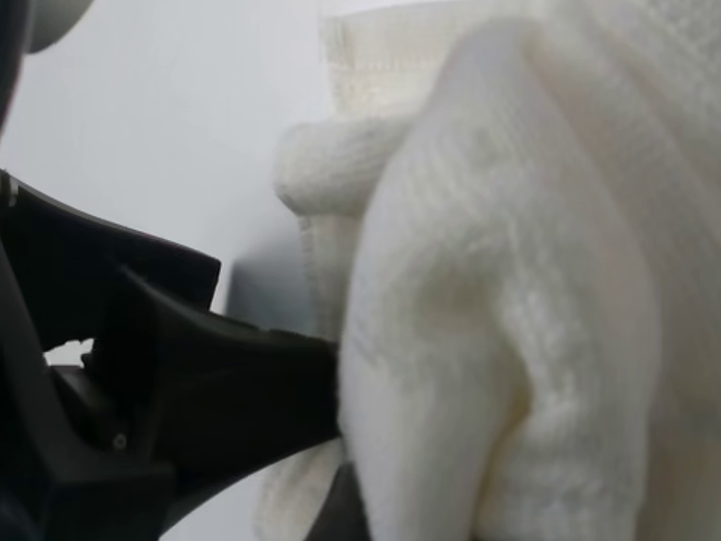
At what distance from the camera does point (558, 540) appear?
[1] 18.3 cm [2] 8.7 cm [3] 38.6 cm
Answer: 2
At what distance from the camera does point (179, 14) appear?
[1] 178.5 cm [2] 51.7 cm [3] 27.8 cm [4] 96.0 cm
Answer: 3
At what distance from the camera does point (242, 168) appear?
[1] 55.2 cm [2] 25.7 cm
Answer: 2
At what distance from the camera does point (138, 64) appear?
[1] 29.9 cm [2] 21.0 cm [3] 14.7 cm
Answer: 1
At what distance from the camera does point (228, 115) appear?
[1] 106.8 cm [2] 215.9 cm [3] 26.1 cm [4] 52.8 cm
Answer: 3
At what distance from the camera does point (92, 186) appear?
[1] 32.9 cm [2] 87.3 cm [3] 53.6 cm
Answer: 1
